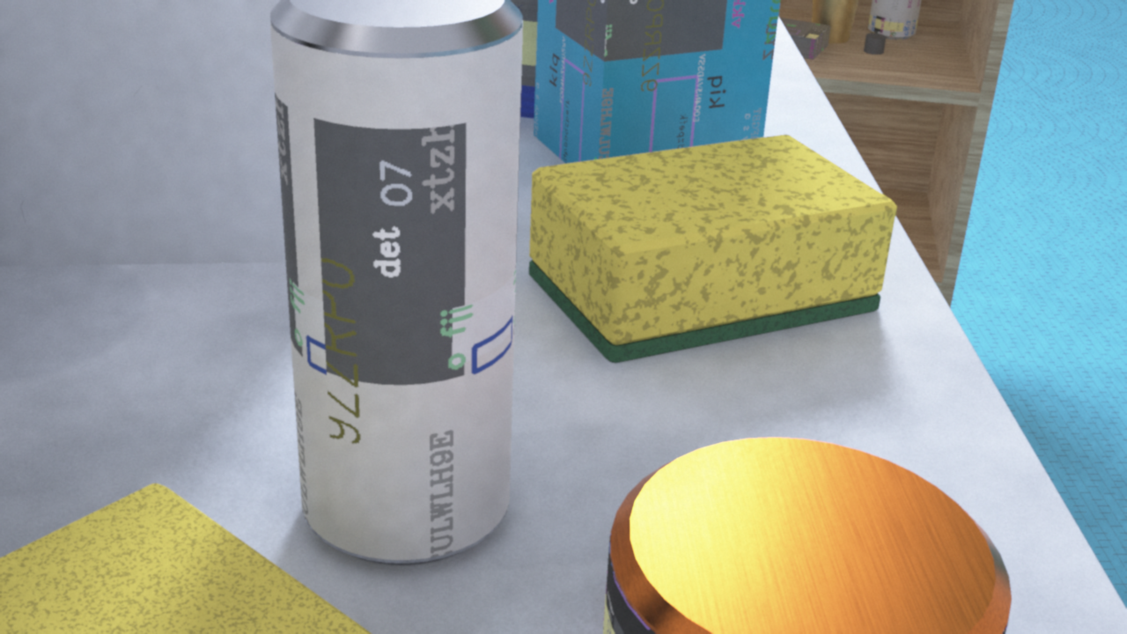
What's the camera's distance to the sponge @ (706,244)? Roughly is fine. 0.41m
Report the depth value at the surface at (497,45). Roughly is fine. 0.27m
Tell me how far it is between the can @ (401,265) and the sponge @ (706,244). Roughly is fine. 0.15m
Please tell me the depth of the can @ (401,265) as seen from the camera. Roughly is fine. 0.28m
Compute the depth difference, the surface at (270,205) minus the surface at (809,575). Roughly is fine. 0.18m
